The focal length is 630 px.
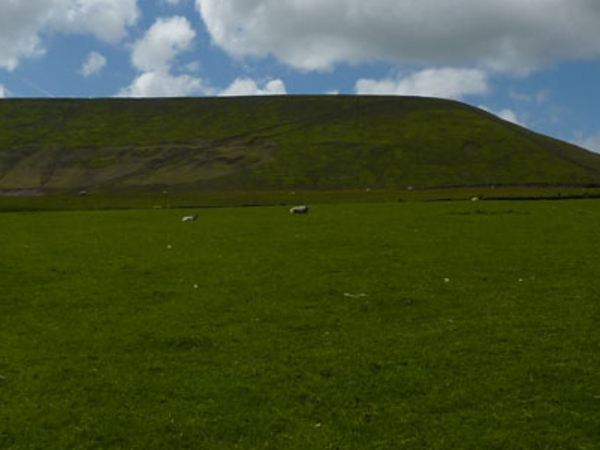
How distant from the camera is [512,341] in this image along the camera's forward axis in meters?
17.3

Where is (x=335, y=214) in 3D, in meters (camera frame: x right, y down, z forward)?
(3.14, -0.89, 59.27)

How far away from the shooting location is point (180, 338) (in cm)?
1780

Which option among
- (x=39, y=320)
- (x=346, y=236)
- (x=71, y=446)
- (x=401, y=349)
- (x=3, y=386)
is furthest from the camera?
(x=346, y=236)

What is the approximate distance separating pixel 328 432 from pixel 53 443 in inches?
208

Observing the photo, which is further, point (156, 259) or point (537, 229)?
point (537, 229)

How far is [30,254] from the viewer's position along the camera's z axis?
1324 inches

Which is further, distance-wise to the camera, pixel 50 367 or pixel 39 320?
pixel 39 320

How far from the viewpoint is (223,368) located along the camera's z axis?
15.4 metres

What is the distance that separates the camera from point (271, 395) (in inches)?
541

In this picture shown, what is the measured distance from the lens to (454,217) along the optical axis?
5170 centimetres

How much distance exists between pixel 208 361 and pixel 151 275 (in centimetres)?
1180

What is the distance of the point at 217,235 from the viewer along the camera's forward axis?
1655 inches

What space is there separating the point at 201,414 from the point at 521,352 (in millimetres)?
8464

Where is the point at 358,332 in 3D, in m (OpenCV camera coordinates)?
(1.62, 3.13, 18.30)

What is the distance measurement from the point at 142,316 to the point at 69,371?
5.08 metres

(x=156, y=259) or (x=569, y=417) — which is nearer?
(x=569, y=417)

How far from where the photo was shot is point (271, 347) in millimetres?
16996

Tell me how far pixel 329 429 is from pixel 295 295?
35.9ft

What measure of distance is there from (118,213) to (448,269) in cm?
5077

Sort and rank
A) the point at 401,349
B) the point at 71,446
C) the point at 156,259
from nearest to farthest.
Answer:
1. the point at 71,446
2. the point at 401,349
3. the point at 156,259

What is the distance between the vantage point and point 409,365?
15512 mm

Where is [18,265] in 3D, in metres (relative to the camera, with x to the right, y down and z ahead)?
(-14.05, 2.04, 29.93)
